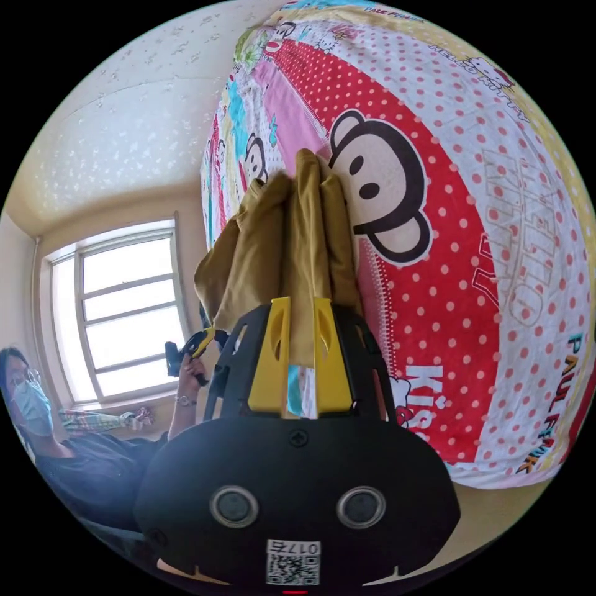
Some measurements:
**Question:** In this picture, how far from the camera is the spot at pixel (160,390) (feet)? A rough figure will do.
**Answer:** 4ft.

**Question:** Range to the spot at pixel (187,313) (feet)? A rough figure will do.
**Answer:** 5ft.

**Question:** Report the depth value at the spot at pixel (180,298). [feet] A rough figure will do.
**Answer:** 5ft.

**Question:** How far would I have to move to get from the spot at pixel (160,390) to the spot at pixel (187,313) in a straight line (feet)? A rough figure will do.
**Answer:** 3ft.

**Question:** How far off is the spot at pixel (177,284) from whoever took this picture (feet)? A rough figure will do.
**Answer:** 5ft.

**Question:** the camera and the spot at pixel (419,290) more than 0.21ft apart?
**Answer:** Yep.

